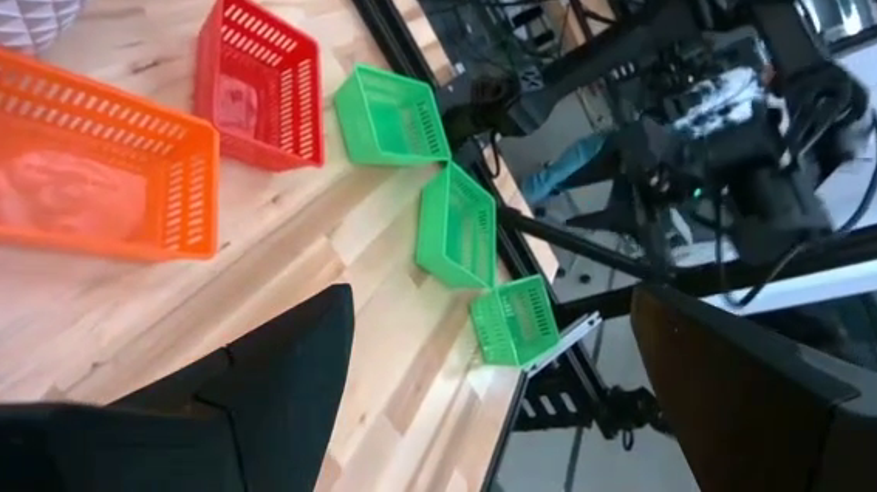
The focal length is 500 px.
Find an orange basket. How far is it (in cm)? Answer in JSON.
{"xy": [82, 166], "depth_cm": 36.4}
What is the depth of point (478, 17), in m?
2.871
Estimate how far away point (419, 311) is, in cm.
63.2
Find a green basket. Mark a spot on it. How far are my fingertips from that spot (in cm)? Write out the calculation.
Where the fingertips would meet: pixel (493, 306), depth ≈ 11.0 cm
Green basket: pixel (385, 102), depth ≈ 68.7 cm
Forward = object depth - fingertip depth = 68.7 - 11.0 = 57.7 cm
Right of the fingertips ≈ -9.4 cm
Down from the fingertips ≈ -17.8 cm
Total distance = √(forward² + right² + down²) = √(57.7² + (-9.4)² + (-17.8)²) = 61.1 cm
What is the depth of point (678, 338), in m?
0.088
